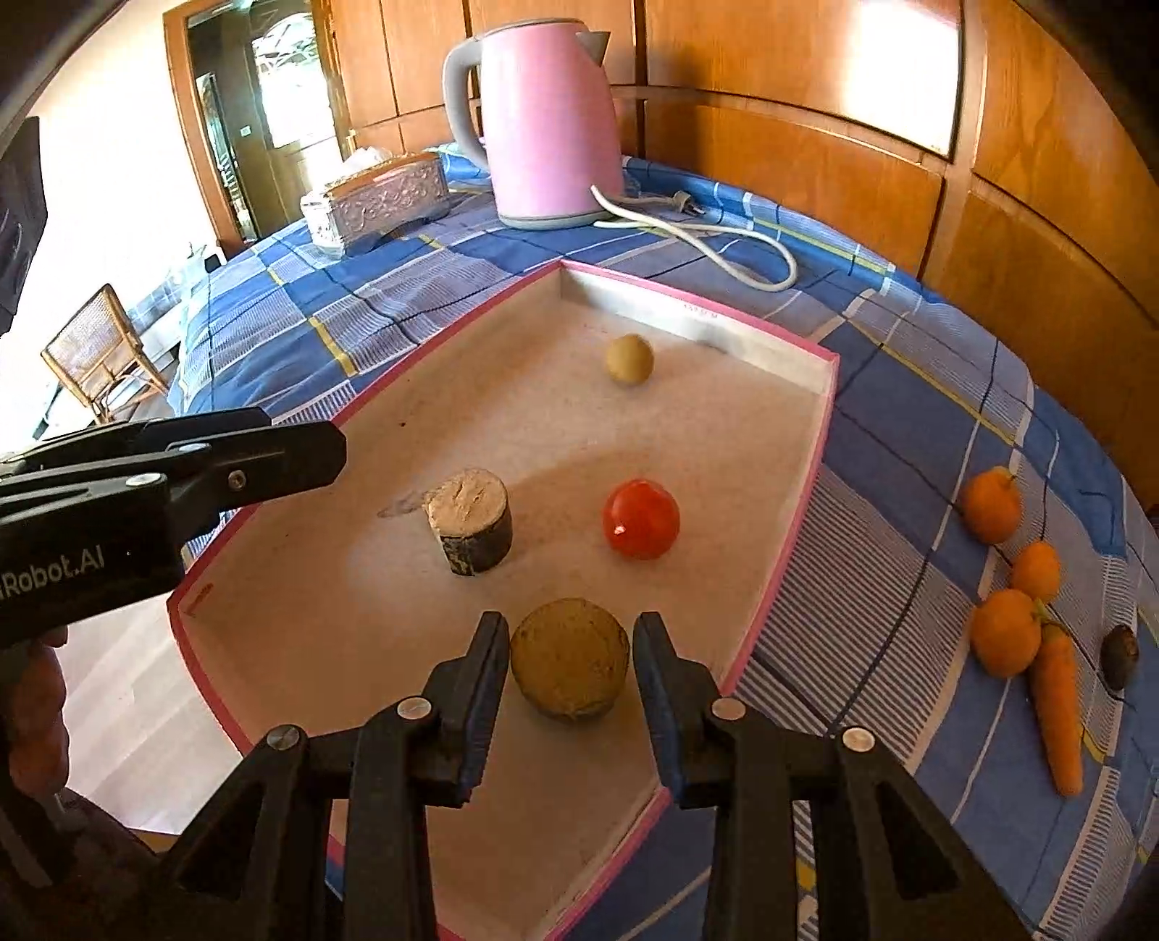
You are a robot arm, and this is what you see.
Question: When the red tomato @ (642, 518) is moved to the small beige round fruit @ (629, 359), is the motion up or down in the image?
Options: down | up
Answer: up

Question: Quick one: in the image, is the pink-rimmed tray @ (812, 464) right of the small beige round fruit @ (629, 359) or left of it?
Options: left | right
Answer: right

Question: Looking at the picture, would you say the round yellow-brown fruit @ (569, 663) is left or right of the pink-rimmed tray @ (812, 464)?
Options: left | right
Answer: left

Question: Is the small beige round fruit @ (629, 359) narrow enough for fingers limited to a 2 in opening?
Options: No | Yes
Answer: Yes

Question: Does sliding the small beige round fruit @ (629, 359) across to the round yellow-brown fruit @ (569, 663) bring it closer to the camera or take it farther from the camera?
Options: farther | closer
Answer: closer

